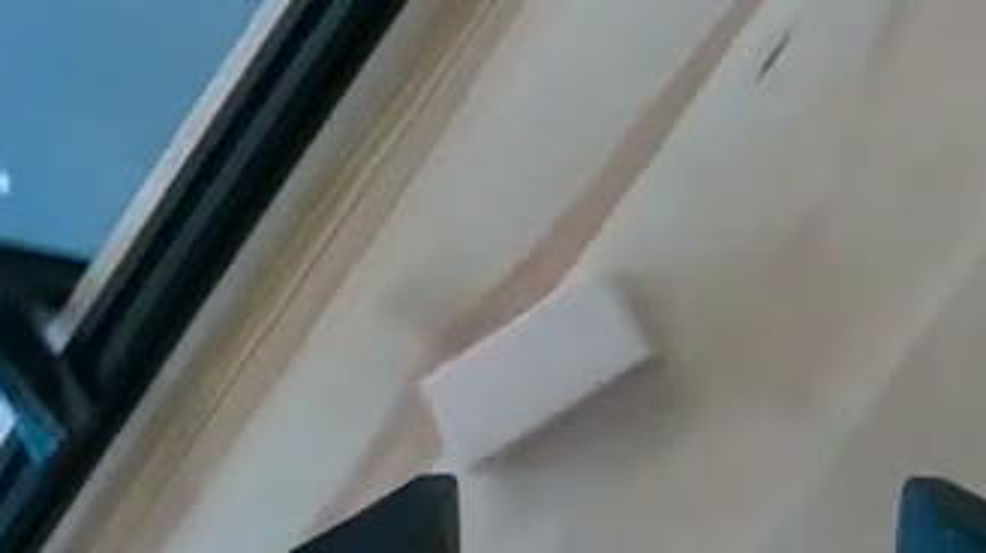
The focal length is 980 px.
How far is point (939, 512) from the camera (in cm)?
9.6
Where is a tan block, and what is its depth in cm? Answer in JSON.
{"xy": [536, 374], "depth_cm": 26.3}
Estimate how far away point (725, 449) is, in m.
0.263
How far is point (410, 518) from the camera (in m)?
0.092
